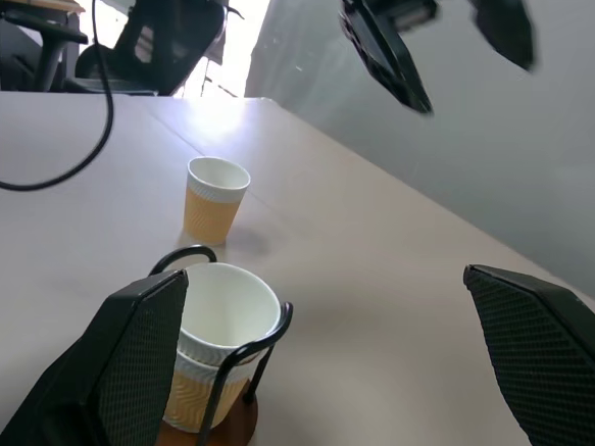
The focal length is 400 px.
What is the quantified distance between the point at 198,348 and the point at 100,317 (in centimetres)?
15.4

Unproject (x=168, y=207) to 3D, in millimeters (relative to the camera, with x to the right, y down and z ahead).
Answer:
(-162, -19, 499)

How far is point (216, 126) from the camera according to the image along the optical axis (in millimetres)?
784

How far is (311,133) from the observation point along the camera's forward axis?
940 mm

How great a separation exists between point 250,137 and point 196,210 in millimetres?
386

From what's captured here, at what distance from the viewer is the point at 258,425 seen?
30.8cm

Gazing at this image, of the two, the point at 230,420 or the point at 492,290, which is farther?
the point at 230,420

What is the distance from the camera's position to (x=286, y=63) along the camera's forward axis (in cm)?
111.3

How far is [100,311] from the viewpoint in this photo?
0.238 feet

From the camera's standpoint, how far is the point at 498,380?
0.090 metres

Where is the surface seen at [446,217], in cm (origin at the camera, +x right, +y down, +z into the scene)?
(29.9, -1.0, 81.0)

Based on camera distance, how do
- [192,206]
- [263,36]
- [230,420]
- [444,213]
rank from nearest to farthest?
1. [230,420]
2. [192,206]
3. [444,213]
4. [263,36]

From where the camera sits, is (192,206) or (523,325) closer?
(523,325)

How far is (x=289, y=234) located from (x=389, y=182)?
1.263ft

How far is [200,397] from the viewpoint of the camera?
0.241m

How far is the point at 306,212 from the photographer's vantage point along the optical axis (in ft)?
2.013

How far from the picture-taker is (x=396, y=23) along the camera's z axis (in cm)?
23.5

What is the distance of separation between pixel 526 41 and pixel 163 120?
0.629 metres

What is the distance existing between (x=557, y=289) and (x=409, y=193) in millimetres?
794

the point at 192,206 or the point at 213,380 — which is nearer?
the point at 213,380

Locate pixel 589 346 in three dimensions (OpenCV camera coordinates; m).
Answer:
(0.048, 0.020, 0.066)

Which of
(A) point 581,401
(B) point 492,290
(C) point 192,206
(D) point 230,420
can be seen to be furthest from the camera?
(C) point 192,206

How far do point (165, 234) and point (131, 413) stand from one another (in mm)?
408
